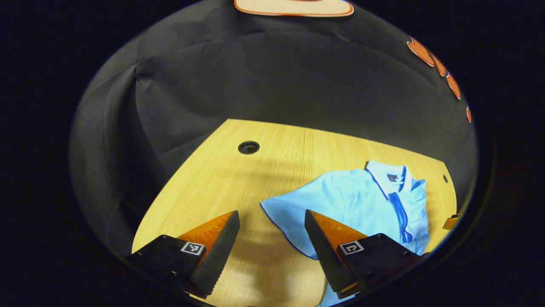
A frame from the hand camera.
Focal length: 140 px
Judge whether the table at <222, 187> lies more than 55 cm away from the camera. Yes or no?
no
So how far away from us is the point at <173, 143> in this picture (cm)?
roughly 36.9 cm
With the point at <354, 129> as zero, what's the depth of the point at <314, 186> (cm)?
roughly -12.4 cm
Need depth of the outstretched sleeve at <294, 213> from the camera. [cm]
roughly 20.7 cm
